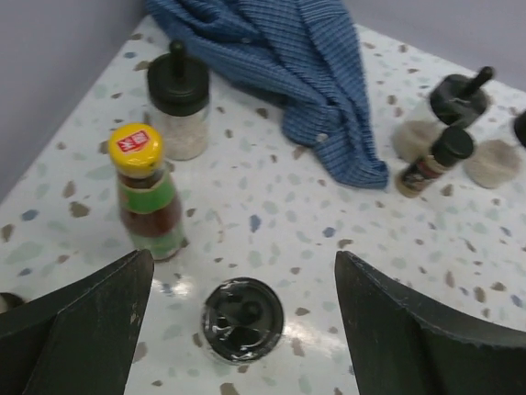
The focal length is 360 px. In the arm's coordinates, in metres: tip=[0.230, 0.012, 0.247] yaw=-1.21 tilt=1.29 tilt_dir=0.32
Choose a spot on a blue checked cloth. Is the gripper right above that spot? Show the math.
Blue checked cloth: at (276, 35)
Where the gripper would land: (223, 308)
Gap right in the image ≈ 0.054 m
Gap up in the image ≈ 0.341 m
Image right, in the arm's axes = (cos(yaw), sin(yaw)) = (cos(-1.21), sin(-1.21)) = (0.353, -0.936)
Image up, in the arm's axes = (-sin(yaw), cos(yaw)) = (0.936, 0.353)
Move = gap right * image right + gap up * image up = 0.054 * (0.353, -0.936) + 0.341 * (0.936, 0.353) = (0.338, 0.070) m
Goal = tip + move = (0.230, 0.012) + (0.338, 0.070) = (0.568, 0.082) m
Distance to move = sqrt(0.338^2 + 0.070^2) = 0.345 m
Lined up (within 0.02 m)? 0.345 >= 0.02, so no
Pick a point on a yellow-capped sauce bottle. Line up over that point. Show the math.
Yellow-capped sauce bottle: at (150, 203)
Where the gripper would land: (223, 308)
Gap right in the image ≈ -0.057 m
Gap up in the image ≈ 0.066 m
Image right, in the arm's axes = (cos(yaw), sin(yaw)) = (cos(-1.21), sin(-1.21)) = (0.353, -0.936)
Image up, in the arm's axes = (-sin(yaw), cos(yaw)) = (0.936, 0.353)
Move = gap right * image right + gap up * image up = -0.057 * (0.353, -0.936) + 0.066 * (0.936, 0.353) = (0.042, 0.077) m
Goal = tip + move = (0.230, 0.012) + (0.042, 0.077) = (0.272, 0.089) m
Distance to move = sqrt(0.042^2 + 0.077^2) = 0.088 m
Lined up already (within 0.02 m)? 0.088 >= 0.02, so no
